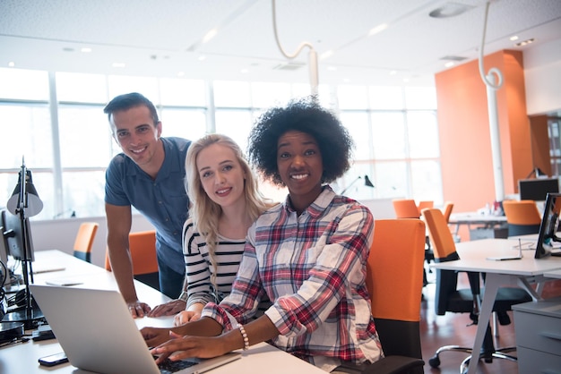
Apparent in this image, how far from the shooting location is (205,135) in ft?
6.31

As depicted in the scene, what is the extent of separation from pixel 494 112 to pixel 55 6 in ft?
22.4

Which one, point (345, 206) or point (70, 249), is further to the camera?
point (70, 249)

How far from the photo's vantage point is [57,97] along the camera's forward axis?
28.3 ft

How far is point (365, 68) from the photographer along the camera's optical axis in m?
9.46

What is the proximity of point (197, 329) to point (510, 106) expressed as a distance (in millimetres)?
8780

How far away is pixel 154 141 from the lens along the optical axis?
2.34m

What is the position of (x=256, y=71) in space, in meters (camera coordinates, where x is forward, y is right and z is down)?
(9.14, -0.44, -2.15)

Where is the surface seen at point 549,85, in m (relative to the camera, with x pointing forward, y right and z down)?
(8.66, 4.74, -1.79)

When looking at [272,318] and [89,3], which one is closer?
[272,318]

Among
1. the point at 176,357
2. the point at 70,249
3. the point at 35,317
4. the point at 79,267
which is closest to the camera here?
the point at 176,357

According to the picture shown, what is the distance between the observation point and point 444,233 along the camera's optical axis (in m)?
3.25

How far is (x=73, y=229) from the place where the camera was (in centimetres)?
780

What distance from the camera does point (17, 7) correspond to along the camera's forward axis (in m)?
5.38

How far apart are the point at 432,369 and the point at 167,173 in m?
2.05

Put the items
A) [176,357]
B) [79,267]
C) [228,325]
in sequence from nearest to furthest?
[176,357] → [228,325] → [79,267]

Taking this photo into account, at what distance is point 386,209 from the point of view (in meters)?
10.7

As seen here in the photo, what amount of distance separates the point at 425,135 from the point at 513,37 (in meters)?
4.44

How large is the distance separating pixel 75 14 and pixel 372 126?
7.67 meters

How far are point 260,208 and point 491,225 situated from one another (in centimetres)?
567

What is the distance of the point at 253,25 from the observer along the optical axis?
6.68 meters

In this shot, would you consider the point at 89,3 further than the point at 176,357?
Yes

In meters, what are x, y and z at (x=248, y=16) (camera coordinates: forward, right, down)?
(6.33, -0.41, -2.20)
